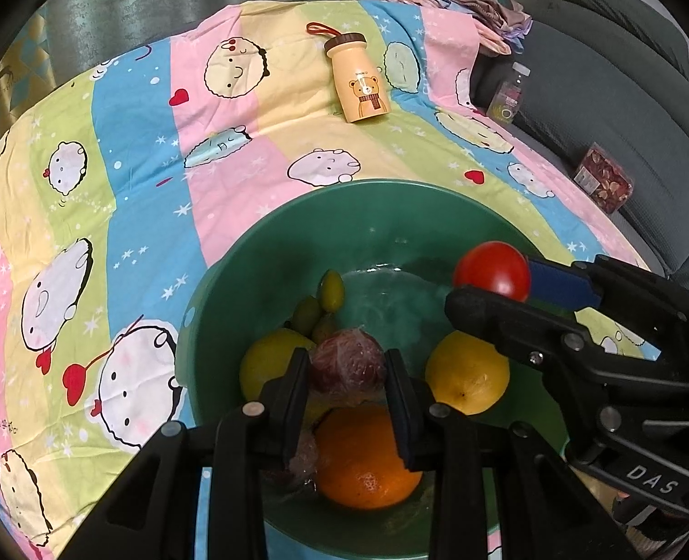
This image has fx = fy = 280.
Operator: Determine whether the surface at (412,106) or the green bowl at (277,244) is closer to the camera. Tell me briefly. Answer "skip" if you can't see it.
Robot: Looks like the green bowl at (277,244).
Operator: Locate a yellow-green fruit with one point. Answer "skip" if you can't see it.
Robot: (267,358)
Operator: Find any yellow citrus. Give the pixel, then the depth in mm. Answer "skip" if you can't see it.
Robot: (468,376), 134 mm
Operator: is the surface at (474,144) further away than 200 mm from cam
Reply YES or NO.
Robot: YES
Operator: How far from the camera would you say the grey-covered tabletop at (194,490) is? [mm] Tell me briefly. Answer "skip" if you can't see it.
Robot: skip
